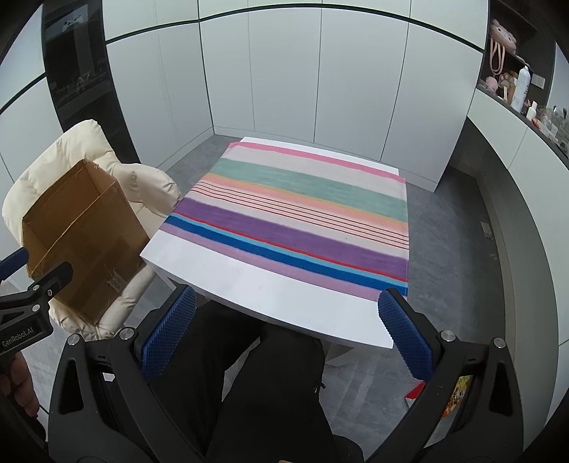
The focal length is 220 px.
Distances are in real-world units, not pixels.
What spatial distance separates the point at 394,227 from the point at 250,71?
135.8 cm

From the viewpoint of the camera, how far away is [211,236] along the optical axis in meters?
0.453

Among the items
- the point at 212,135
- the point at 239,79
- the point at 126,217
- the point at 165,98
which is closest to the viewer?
the point at 126,217

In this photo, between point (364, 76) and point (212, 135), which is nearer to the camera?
point (364, 76)

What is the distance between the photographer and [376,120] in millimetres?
1130

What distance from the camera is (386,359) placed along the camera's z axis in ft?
2.192

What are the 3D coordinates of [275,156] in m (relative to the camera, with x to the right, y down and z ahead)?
(-0.032, -0.211, 0.655)

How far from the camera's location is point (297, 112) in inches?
52.08

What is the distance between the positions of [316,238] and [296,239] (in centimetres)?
4.3

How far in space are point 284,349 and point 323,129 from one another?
4.380 ft

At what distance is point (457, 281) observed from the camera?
0.837 metres

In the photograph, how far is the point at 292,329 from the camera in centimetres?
35.5

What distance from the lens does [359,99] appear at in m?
1.083

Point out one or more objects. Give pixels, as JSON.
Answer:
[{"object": "box", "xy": [85, 242]}]

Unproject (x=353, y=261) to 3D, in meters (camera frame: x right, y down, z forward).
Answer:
(0.133, 0.073, 0.415)

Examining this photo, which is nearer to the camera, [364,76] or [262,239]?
[262,239]

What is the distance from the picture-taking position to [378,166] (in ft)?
2.068

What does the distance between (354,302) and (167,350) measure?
1.137ft
